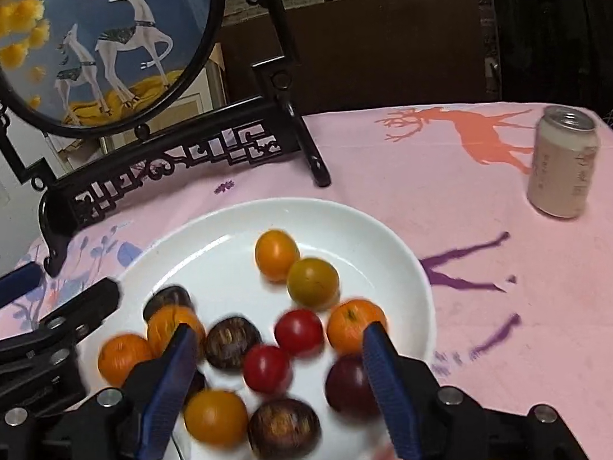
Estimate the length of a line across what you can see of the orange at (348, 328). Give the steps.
Actual span ≈ 3.6 cm
Edges: (330, 343), (378, 305)
Span in the image = √((378 − 330)² + (343 − 305)²) = 61 px
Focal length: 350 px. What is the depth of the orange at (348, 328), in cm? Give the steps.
Depth = focal length × actual span / span in the image = 350 × 3.6 / 61 = 20.7 cm
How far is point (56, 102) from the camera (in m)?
0.33
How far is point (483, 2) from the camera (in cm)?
65.7
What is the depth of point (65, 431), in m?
0.07
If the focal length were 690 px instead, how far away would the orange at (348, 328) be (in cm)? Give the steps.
Depth = focal length × actual span / span in the image = 690 × 3.6 / 61 = 40.7 cm
